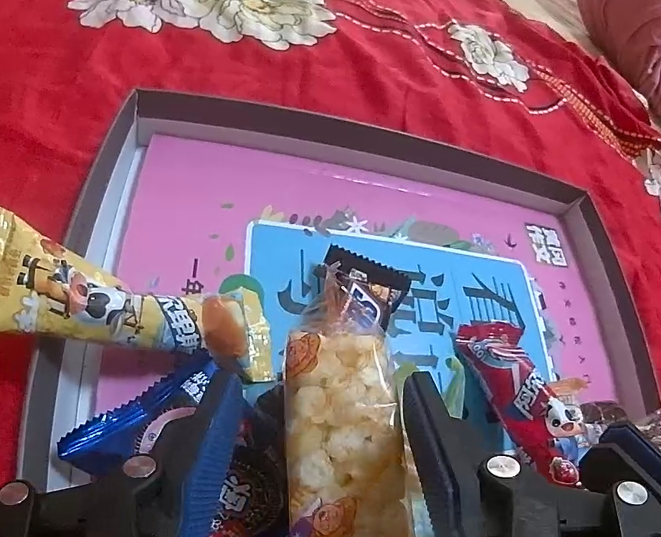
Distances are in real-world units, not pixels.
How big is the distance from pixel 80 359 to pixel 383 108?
0.236 m

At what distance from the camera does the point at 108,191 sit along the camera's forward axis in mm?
179

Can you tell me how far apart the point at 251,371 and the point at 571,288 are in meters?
0.216

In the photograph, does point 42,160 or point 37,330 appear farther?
point 42,160

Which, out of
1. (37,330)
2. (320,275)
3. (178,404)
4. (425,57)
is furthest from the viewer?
(425,57)

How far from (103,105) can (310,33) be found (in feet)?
0.539

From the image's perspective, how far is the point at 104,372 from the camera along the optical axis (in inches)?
5.93

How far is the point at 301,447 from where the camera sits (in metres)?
0.105

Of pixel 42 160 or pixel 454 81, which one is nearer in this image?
pixel 42 160

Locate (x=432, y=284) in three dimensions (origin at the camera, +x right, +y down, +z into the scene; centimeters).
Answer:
(5.3, 0.9, 22.5)

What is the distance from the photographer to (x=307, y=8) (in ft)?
1.034

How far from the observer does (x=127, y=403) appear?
148 mm

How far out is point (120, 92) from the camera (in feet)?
0.719

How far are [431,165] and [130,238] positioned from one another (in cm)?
17.2

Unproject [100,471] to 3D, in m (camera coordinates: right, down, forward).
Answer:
(-0.074, 0.065, 0.118)

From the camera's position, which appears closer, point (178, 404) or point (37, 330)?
point (37, 330)

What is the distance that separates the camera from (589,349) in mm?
240

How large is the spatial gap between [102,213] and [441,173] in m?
0.190

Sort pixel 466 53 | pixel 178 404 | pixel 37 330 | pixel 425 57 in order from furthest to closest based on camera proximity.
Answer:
pixel 466 53 → pixel 425 57 → pixel 178 404 → pixel 37 330

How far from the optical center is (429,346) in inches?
8.06

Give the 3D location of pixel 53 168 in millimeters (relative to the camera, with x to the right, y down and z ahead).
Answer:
(-134, -48, 180)

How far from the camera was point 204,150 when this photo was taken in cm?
22.1
